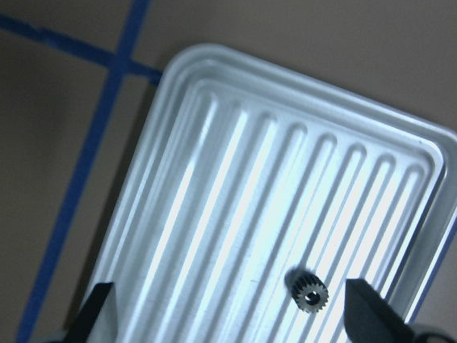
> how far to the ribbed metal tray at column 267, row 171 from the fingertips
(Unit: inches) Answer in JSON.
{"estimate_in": 3.8}
